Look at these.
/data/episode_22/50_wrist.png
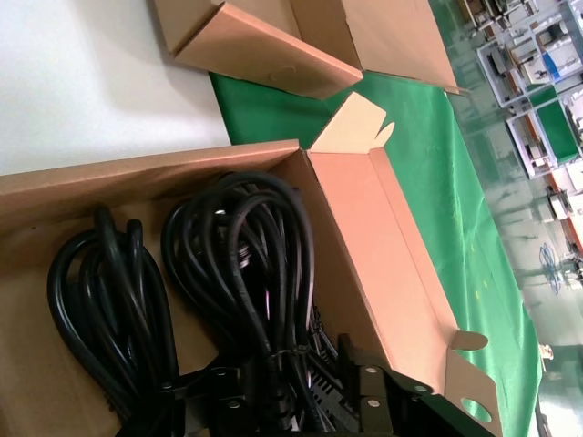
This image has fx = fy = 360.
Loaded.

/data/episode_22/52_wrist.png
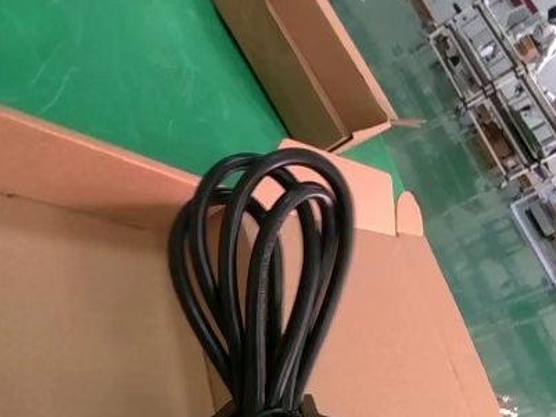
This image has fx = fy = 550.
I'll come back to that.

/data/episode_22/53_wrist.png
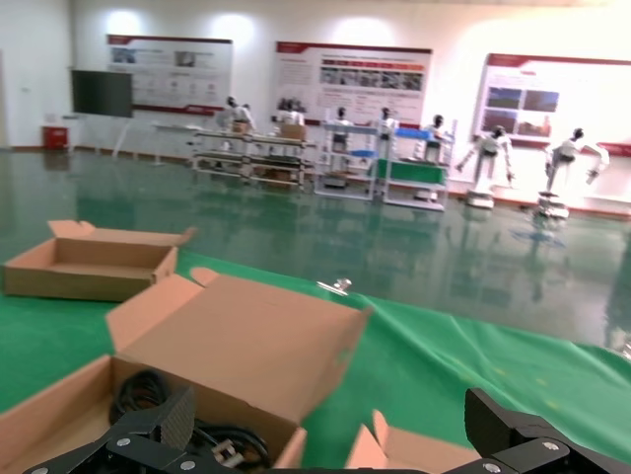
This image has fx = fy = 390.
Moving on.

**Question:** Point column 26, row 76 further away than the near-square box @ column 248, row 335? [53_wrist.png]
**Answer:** Yes

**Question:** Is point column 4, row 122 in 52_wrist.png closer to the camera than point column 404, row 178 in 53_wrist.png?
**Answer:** Yes

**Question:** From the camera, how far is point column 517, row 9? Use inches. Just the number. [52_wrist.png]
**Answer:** 235.3

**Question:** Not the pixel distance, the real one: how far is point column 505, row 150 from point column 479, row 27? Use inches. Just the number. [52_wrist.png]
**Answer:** 57.1

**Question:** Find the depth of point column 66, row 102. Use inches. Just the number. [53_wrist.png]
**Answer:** 249.3

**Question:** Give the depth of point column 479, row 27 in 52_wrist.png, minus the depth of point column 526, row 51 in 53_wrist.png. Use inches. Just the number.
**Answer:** 30.1

